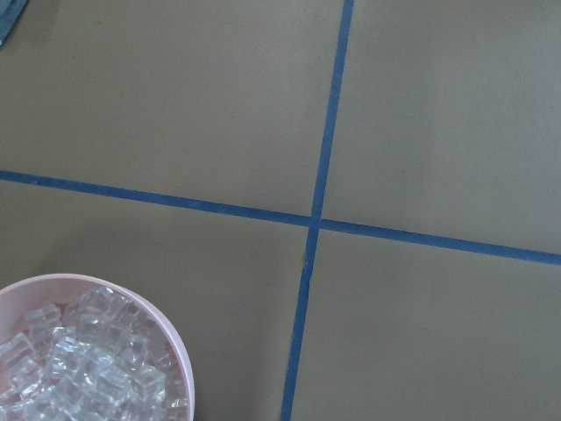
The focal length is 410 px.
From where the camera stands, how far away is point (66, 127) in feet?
1.395

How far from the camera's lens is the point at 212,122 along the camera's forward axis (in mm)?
418

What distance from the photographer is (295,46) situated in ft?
1.390

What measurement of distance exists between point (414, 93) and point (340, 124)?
0.081 metres

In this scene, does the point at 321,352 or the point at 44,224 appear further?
the point at 44,224

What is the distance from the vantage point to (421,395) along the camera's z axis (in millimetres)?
374

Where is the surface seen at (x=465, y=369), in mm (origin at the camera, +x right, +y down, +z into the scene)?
(170, 149, 375)

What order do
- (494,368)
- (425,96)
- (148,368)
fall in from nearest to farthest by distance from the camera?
(148,368) → (494,368) → (425,96)

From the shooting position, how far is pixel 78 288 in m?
0.332

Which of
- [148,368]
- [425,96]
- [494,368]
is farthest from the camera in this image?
[425,96]

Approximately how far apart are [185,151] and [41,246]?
0.174 meters

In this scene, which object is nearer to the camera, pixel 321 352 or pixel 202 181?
pixel 321 352

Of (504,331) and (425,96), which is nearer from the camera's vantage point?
(504,331)

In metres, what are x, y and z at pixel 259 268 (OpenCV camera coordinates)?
(-0.021, 0.058, 0.396)

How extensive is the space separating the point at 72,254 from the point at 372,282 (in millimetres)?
299

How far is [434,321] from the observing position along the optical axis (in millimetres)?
382

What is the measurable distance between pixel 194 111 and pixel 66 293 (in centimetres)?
21.0

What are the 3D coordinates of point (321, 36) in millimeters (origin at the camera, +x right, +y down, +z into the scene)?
(41, -181, 423)

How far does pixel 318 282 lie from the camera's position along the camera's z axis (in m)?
0.391

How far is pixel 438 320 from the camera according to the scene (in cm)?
38.2

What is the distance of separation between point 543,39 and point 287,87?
0.266m

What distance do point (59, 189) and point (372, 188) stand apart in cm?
31.9

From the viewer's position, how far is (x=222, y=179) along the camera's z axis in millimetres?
409
